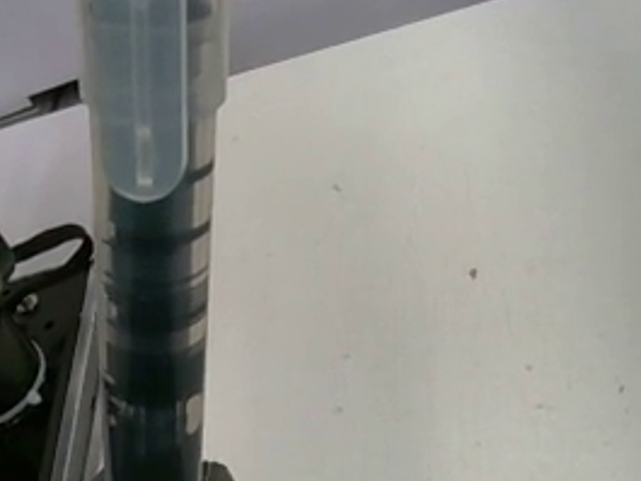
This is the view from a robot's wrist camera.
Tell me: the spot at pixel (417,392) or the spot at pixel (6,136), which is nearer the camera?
the spot at pixel (417,392)
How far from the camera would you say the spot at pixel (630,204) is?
around 51.9 cm
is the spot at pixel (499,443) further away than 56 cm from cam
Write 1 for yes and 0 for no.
0
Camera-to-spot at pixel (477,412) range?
around 45.1 cm
